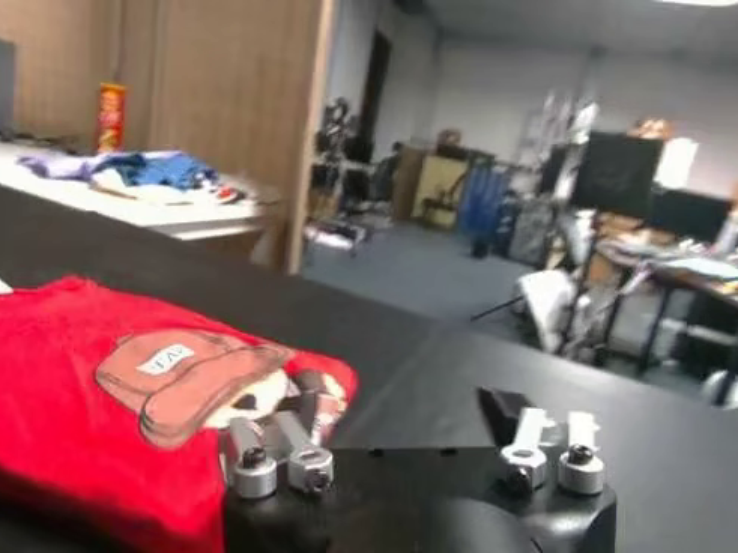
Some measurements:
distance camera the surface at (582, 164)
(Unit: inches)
82
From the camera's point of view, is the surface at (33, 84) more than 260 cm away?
No.
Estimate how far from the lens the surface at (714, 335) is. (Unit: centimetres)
331
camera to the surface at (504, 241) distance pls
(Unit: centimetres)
653
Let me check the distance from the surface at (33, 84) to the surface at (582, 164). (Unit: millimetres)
2098
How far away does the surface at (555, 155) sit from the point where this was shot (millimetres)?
2862
